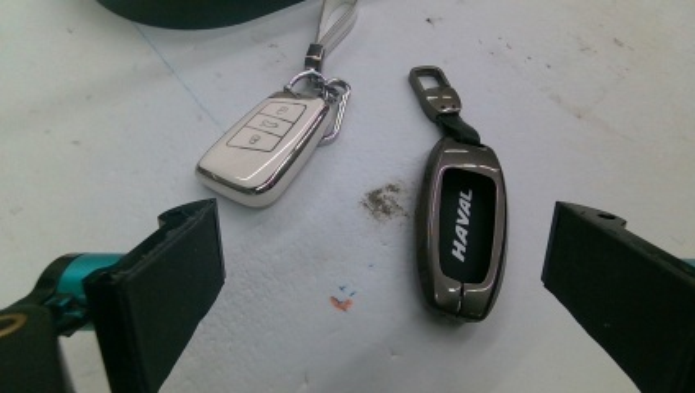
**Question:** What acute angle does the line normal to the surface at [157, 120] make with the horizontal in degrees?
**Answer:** 90 degrees

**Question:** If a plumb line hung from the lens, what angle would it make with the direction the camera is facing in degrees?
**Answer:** 31 degrees

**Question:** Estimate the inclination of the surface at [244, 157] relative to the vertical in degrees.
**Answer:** 81 degrees

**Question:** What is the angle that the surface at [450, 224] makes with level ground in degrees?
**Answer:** 5 degrees

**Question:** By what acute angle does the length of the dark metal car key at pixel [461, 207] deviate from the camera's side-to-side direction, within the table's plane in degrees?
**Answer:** 85 degrees

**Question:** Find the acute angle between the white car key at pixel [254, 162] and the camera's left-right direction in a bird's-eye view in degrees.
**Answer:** 60 degrees

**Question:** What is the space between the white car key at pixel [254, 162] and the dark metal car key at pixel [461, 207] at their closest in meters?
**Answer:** 0.04 metres

